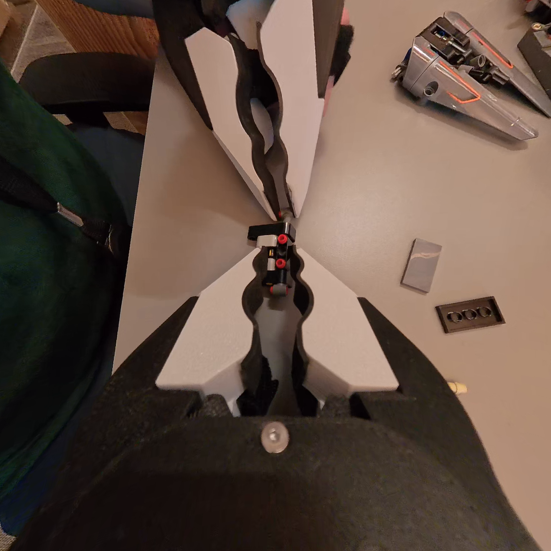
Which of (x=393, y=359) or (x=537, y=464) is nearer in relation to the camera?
(x=393, y=359)

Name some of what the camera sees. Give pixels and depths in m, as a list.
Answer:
- counter (377, 204): 0.163 m
- small sub-assembly (278, 260): 0.146 m
- grey tile (420, 265): 0.146 m
- dark plate (469, 314): 0.137 m

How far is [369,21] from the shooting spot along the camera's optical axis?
0.209 metres

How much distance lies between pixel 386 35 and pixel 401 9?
3.4cm

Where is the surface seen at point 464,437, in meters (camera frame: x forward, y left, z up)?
(0.053, -0.042, -0.036)

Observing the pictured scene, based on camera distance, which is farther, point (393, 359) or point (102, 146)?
point (102, 146)

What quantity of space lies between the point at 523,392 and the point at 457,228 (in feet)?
0.319

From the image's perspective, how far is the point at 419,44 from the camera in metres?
0.167

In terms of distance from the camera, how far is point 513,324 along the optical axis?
13.4cm

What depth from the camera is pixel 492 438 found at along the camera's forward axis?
0.397 ft

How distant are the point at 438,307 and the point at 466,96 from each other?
0.490 feet

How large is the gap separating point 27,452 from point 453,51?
0.443 metres

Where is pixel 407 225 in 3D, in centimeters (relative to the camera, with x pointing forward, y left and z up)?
(15.6, -8.8, 3.3)

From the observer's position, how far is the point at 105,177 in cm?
23.5

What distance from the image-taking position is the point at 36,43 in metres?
1.432

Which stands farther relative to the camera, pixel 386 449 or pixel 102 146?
pixel 102 146

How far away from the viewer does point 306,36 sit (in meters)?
0.106

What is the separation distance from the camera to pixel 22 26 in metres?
1.478
